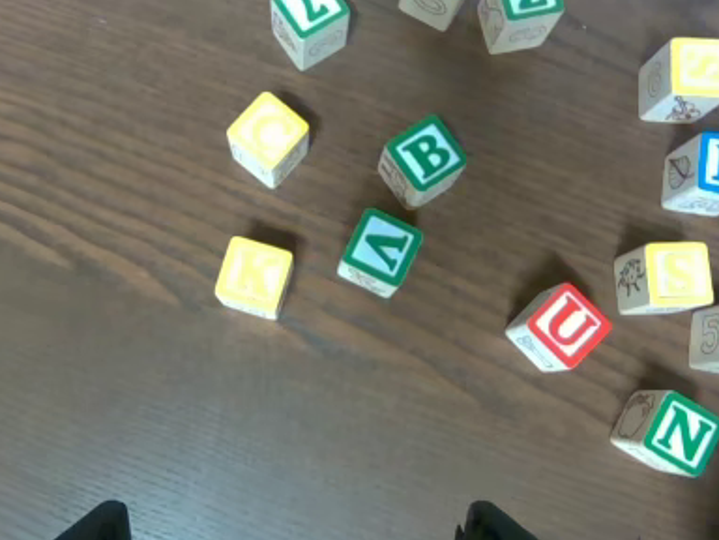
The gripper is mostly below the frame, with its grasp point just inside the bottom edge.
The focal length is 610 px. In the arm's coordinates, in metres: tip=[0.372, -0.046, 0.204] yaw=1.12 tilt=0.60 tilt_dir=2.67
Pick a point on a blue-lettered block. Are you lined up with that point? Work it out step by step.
Blue-lettered block: pixel (718, 164)
Going straight down, the gripper lands at: (281, 453)
Offset right in the picture ≈ 0.208 m
Offset up in the picture ≈ 0.138 m
Picture right, in the arm's axes = (cos(yaw), sin(yaw)) = (cos(1.12), sin(1.12)) = (0.436, 0.900)
Picture up, in the arm's axes = (-sin(yaw), cos(yaw)) = (-0.900, 0.436)
Move = offset right × picture right + offset up × picture up = 0.208 × (0.436, 0.900) + 0.138 × (-0.900, 0.436) = (-0.034, 0.247) m
New position = tip + move = (0.372, -0.046) + (-0.034, 0.247) = (0.338, 0.201) m
Distance to move = √((-0.034)² + 0.247²) = 0.249 m
Lined up (within 0.02 m)? 0.249 ≥ 0.02, so no
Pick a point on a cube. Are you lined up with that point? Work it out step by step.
Cube: pixel (667, 432)
Going straight down, the gripper lands at: (281, 453)
Offset right in the picture ≈ 0.175 m
Offset up in the picture ≈ 0.013 m
Picture right, in the arm's axes = (cos(yaw), sin(yaw)) = (cos(1.12), sin(1.12)) = (0.436, 0.900)
Picture up, in the arm's axes = (-sin(yaw), cos(yaw)) = (-0.900, 0.436)
Move = offset right × picture right + offset up × picture up = 0.175 × (0.436, 0.900) + 0.013 × (-0.900, 0.436) = (0.065, 0.163) m
New position = tip + move = (0.372, -0.046) + (0.065, 0.163) = (0.437, 0.117) m
Distance to move = √(0.065² + 0.163²) = 0.175 m
Lined up (within 0.02 m)? 0.175 ≥ 0.02, so no
